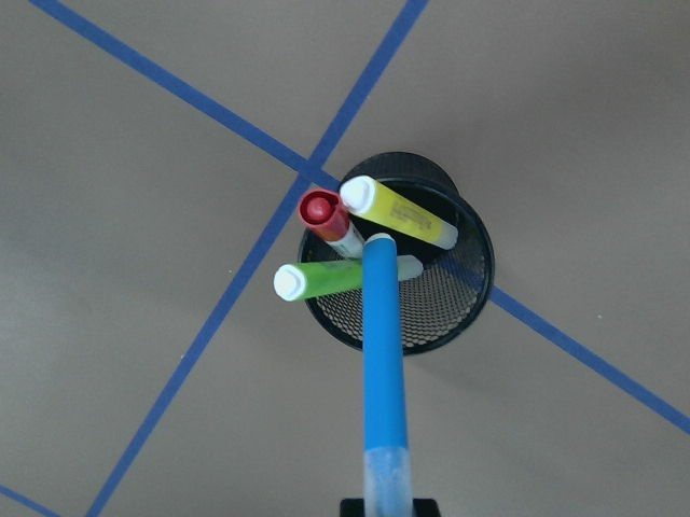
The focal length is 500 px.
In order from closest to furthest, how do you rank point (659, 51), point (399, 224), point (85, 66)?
point (399, 224) → point (659, 51) → point (85, 66)

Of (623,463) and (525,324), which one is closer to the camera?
(525,324)

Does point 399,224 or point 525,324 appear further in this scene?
point 525,324

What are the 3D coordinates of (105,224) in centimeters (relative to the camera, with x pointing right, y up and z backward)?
(-16.3, 2.2, -33.8)

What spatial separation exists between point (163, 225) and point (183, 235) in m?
0.01

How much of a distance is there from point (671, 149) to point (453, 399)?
0.21m

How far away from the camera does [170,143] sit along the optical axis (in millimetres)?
314

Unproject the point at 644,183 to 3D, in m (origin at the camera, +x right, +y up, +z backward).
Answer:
(0.176, 0.043, -0.292)

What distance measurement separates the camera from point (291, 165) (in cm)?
31.1

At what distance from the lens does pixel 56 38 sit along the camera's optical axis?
29.8cm

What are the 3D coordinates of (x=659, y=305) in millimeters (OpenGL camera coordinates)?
(201, -31, -317)

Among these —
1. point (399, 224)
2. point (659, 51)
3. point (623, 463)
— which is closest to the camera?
point (399, 224)

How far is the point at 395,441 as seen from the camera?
15.1 cm

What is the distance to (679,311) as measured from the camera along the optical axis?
0.32 metres

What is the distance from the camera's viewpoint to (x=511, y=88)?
0.926 ft

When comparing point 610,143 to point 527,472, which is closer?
point 610,143

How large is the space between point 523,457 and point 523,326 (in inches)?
4.31

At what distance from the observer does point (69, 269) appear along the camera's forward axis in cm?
35.3

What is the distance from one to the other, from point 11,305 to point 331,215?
307 mm

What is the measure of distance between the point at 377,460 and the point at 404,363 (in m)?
0.21

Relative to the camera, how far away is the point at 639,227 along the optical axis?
302 mm

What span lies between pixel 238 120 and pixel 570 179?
0.20 m

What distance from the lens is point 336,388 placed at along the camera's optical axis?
0.36 metres
